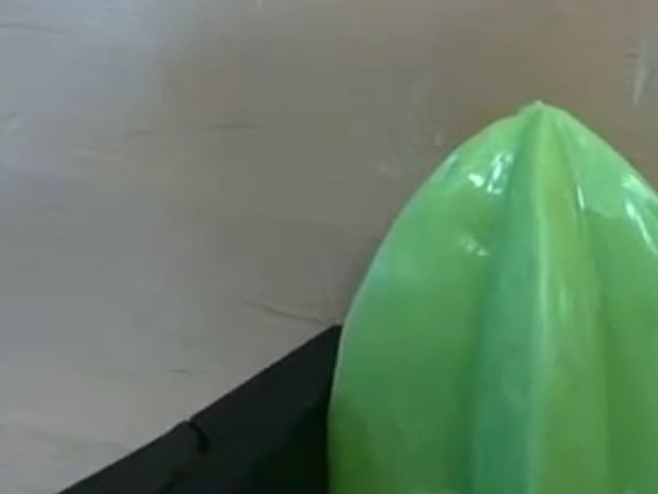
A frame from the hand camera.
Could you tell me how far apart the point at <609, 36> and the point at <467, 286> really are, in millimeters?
I'd say 36 mm.
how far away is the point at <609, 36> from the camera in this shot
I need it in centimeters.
The depth is 8.7 cm.
